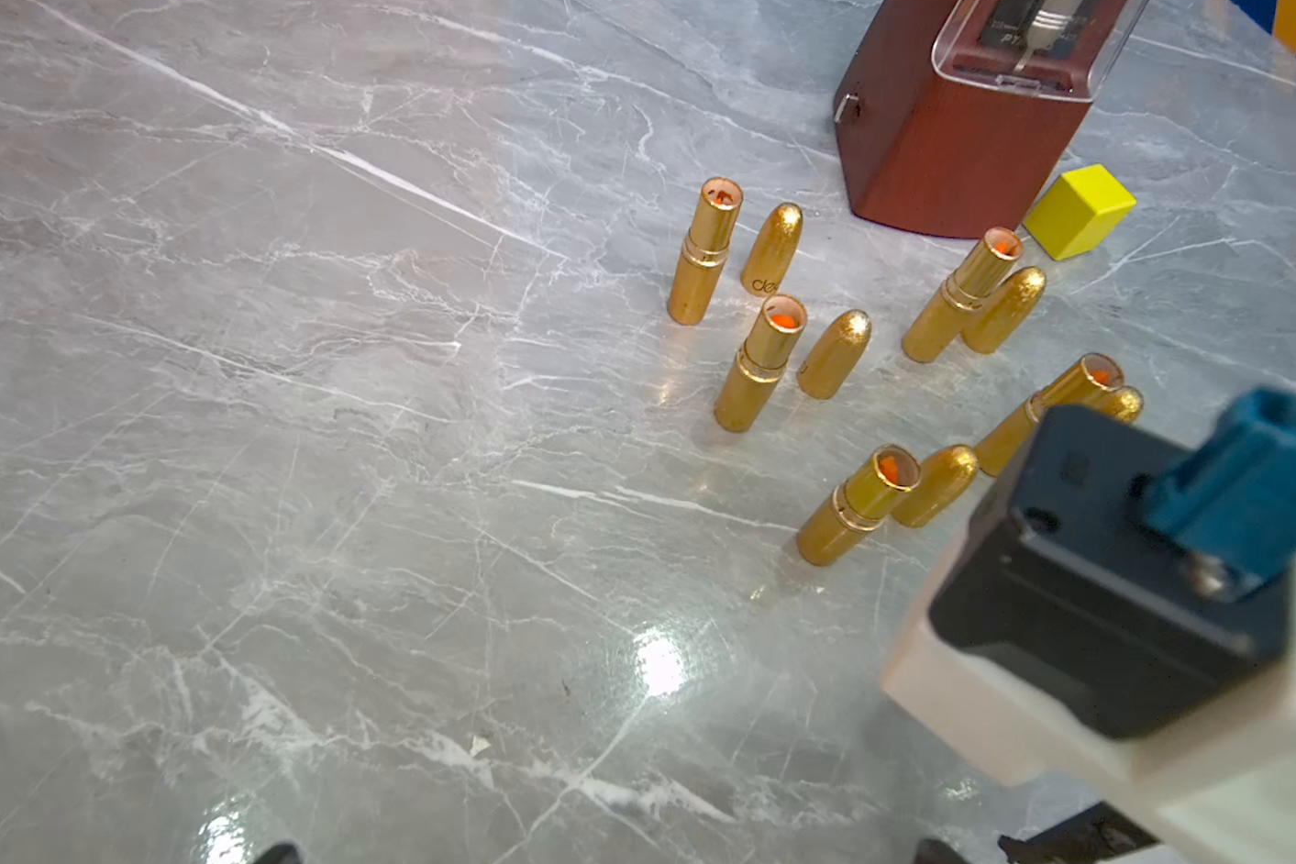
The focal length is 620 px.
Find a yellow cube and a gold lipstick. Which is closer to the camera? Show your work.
Yellow cube: at (1085, 202), depth ≈ 31.2 cm
Gold lipstick: at (718, 202), depth ≈ 24.1 cm
Comparison: 24.1 < 31.2
Closer to the camera: gold lipstick
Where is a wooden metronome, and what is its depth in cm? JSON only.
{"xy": [957, 114], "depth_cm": 28.3}
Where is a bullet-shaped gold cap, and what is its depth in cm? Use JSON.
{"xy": [835, 355], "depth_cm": 25.6}
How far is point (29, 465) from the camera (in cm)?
21.9
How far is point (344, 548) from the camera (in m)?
0.222
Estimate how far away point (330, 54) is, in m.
0.327
